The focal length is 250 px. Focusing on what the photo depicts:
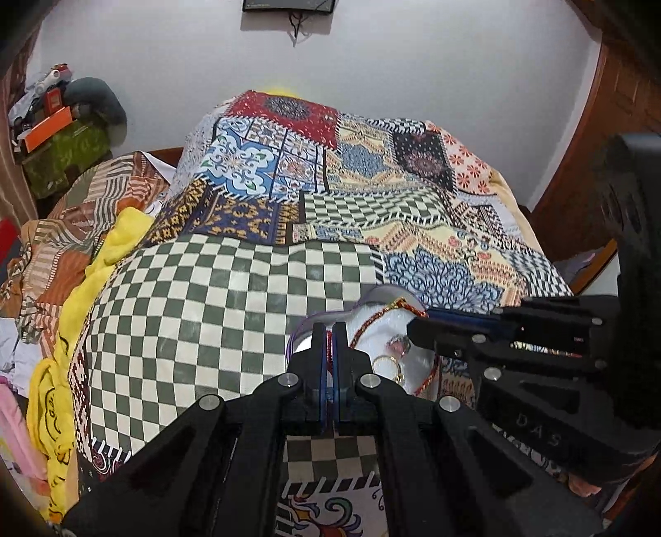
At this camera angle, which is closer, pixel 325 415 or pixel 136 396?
pixel 325 415

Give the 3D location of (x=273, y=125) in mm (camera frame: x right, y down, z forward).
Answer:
(-106, -260, 410)

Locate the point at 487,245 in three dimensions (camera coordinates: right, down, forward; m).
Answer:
(0.186, -0.024, 0.261)

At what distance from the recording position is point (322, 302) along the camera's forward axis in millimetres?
189

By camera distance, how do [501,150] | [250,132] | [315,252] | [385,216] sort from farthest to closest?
[501,150]
[250,132]
[385,216]
[315,252]

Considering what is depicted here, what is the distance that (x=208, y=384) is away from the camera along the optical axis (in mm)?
129

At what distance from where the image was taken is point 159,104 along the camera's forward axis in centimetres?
89.5

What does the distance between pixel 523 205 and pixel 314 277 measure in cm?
236.9

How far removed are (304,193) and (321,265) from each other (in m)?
0.19

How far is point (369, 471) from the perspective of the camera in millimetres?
118

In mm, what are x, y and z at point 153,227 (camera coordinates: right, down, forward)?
(-207, -45, 241)

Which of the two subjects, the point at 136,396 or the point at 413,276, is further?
the point at 413,276

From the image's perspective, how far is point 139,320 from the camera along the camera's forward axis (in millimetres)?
139

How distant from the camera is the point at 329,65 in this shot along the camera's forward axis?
0.93 meters

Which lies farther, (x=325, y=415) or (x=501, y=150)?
(x=501, y=150)

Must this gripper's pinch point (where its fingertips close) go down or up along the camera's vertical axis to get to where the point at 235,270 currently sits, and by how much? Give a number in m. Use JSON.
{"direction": "up", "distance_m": 0.032}

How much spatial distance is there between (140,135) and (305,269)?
59.58 inches

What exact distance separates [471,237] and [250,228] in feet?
0.82

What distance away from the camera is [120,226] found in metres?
0.31

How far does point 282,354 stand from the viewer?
0.535 ft

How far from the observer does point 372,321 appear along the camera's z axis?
0.519ft

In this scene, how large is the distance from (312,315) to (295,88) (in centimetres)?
124.8

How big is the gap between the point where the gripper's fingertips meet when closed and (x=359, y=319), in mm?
42

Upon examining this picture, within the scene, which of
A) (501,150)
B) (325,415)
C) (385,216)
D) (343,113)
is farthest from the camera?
(501,150)

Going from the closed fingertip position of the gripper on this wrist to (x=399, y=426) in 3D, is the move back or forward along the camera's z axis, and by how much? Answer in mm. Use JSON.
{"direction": "back", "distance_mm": 73}

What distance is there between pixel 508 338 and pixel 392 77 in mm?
1349

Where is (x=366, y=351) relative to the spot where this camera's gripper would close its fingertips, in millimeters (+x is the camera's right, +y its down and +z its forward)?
(23, 20, 25)
